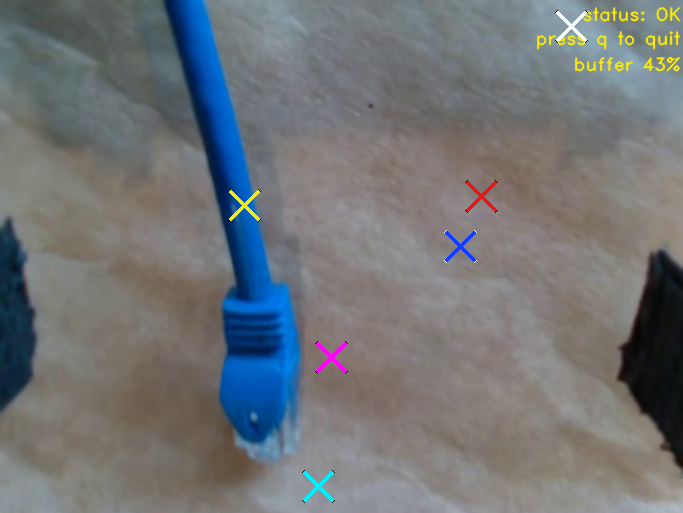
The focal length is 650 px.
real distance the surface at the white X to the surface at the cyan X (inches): 4.4
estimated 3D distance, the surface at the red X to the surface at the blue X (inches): 0.4
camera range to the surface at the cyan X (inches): 5.9
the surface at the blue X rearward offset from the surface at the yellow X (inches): 0.8
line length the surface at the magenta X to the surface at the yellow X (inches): 1.7
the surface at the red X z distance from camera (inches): 5.2
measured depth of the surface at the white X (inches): 4.9
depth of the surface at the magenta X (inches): 5.6
